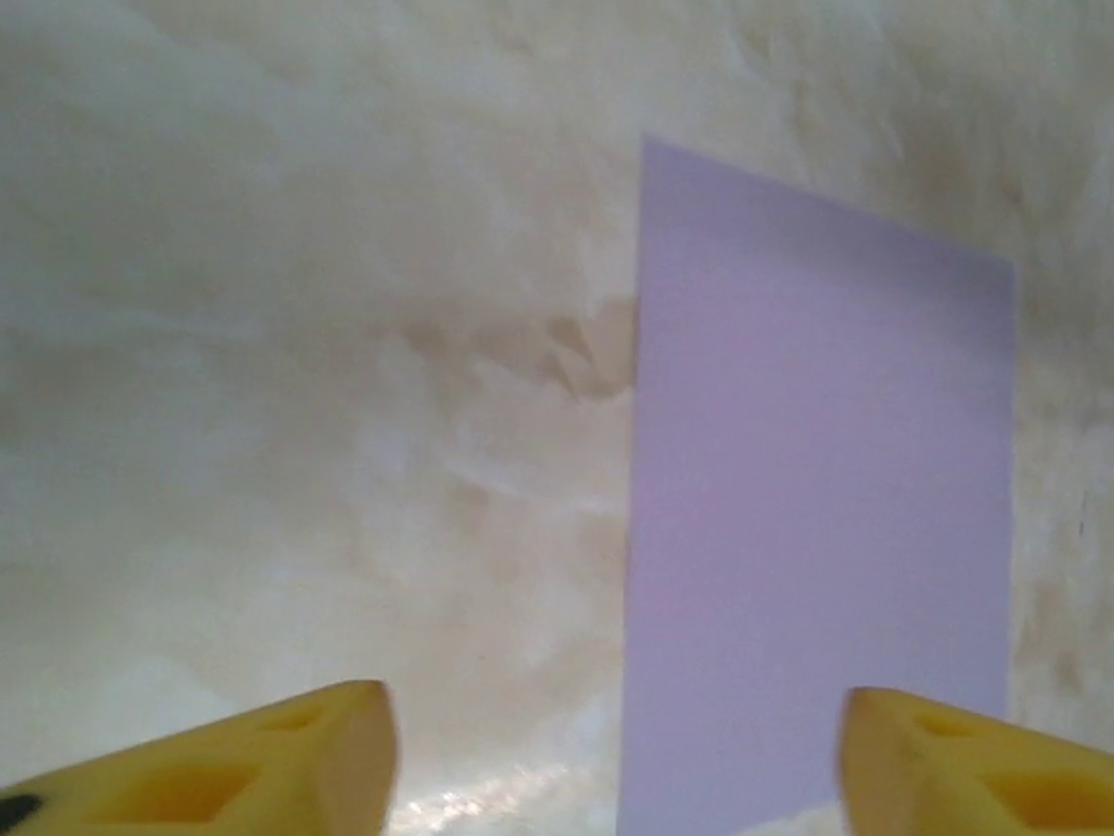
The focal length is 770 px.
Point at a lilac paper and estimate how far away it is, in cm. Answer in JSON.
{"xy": [824, 451], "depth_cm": 24.8}
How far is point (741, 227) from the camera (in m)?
0.226
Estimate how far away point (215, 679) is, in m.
0.146
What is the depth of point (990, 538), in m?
0.305
